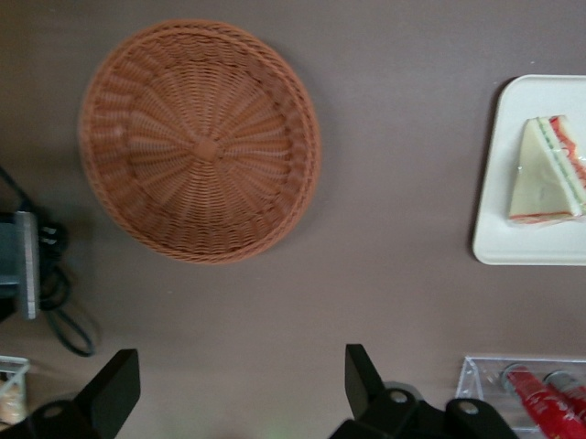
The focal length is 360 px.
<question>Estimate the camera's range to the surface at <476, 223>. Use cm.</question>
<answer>Close to 52.5 centimetres.</answer>
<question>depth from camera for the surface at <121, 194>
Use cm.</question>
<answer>Maybe 46.8 centimetres.</answer>
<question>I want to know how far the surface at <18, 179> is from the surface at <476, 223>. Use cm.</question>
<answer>Looks like 66.5 centimetres.</answer>
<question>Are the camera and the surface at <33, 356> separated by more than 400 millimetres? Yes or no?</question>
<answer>yes</answer>
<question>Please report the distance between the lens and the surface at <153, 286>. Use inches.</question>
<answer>21.9 inches or so.</answer>
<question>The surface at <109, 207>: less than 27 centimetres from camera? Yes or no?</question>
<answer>no</answer>
